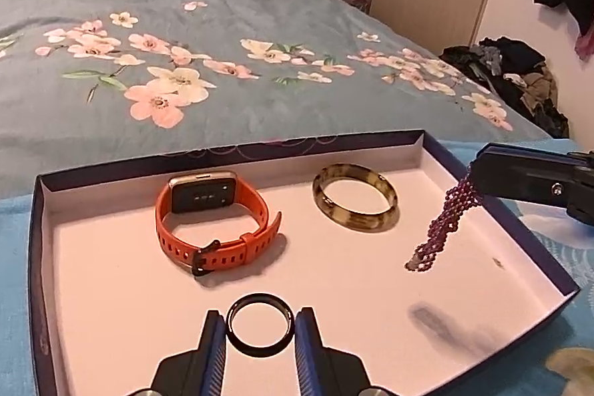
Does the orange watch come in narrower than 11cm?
Yep
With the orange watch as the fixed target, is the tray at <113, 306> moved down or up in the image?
Up
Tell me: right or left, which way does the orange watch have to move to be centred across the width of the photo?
Right
